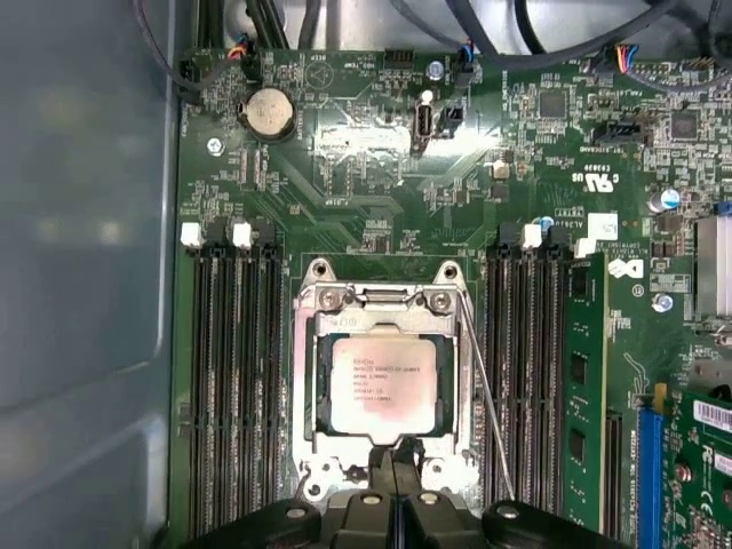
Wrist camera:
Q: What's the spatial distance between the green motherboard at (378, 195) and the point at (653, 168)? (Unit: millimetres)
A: 122 mm.
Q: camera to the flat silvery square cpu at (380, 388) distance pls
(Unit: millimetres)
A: 187 mm.
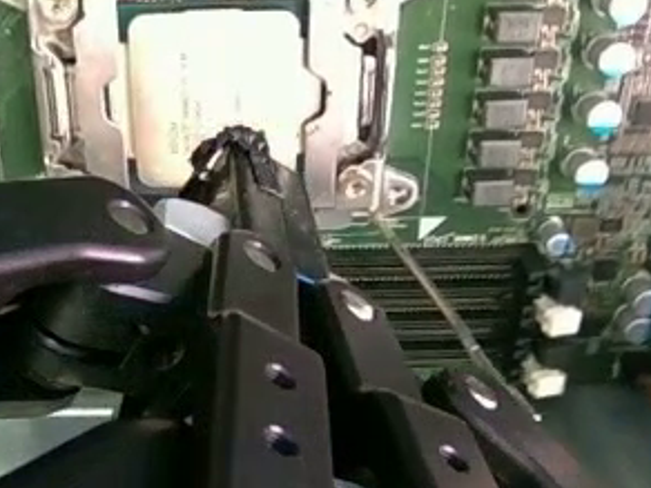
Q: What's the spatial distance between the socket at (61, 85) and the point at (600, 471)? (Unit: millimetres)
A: 169 mm.
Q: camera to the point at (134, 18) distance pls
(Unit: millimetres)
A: 194 mm.
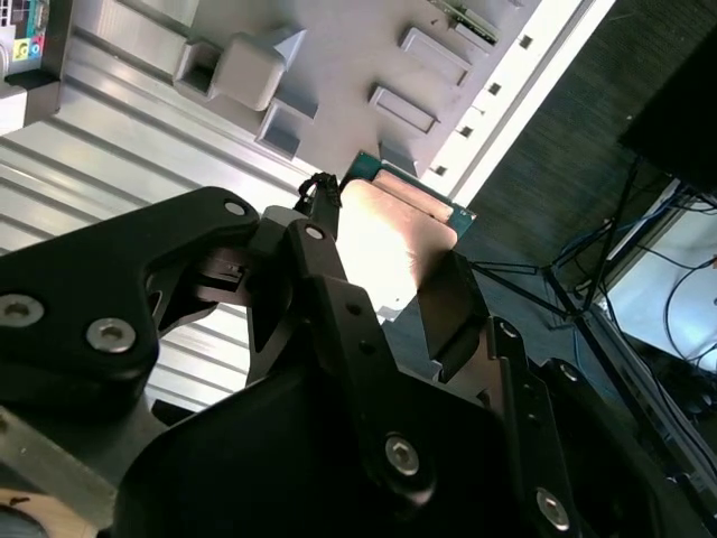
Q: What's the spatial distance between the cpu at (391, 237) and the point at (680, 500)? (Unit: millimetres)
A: 101 mm.
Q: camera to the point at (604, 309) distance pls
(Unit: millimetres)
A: 1163 mm.
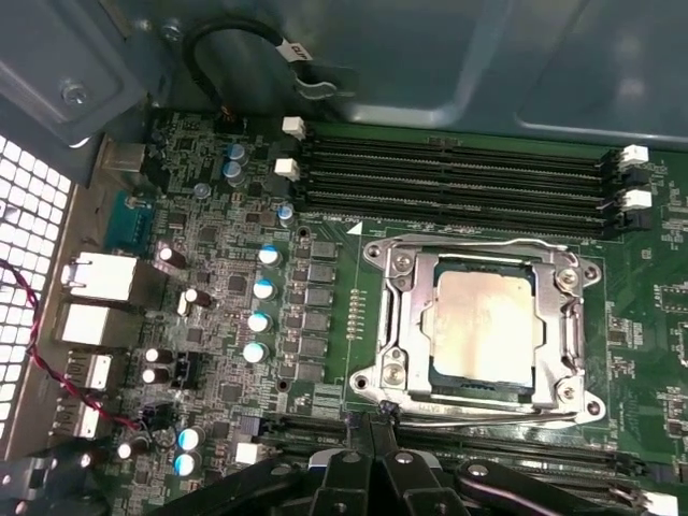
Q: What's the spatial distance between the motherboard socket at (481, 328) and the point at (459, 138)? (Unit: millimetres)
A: 90 mm.
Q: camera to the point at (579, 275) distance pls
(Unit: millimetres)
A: 179 mm.
